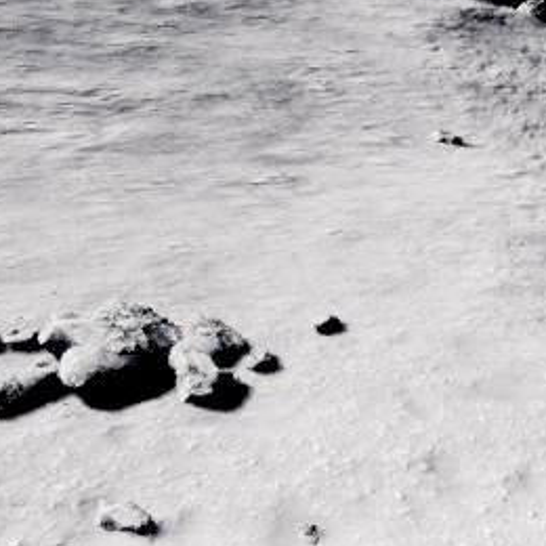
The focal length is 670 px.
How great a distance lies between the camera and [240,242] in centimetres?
1740

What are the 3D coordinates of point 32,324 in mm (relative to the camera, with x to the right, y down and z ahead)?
(-4113, 810, 12614)

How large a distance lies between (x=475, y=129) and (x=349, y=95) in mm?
7869

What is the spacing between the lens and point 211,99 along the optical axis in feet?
114

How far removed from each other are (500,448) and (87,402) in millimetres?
5901

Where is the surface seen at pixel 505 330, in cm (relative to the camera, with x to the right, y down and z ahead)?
(456, 109, 1280)

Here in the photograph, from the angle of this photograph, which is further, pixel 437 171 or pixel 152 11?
pixel 152 11

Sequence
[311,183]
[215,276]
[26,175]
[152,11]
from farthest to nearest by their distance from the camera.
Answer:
[152,11] > [311,183] > [26,175] > [215,276]

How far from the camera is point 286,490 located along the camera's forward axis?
27.7 ft

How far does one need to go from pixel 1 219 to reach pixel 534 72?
41962 mm

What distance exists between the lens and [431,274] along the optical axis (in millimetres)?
15771

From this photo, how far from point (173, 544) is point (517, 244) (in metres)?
14.2

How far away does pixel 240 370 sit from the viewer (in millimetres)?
11307

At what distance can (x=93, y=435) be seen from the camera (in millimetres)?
9587

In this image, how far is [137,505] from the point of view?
27.1ft

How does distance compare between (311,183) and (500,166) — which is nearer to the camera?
(311,183)

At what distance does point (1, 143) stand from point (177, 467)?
18.9 m

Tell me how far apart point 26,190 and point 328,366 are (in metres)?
12.7

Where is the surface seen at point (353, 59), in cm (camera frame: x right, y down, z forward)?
(571, -1488, 4491)

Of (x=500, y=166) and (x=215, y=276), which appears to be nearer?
(x=215, y=276)

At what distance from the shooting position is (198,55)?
41.1 m

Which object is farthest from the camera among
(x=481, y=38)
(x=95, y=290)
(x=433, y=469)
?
(x=481, y=38)

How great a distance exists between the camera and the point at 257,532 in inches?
306
